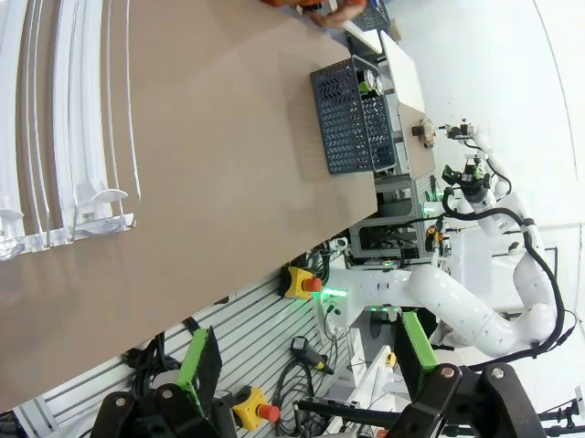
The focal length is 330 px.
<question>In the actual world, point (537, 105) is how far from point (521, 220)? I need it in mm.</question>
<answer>Roughly 3703 millimetres</answer>
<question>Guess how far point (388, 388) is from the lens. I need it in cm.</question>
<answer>Roughly 102 centimetres</answer>
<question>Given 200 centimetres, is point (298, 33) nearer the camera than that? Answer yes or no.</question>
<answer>Yes</answer>
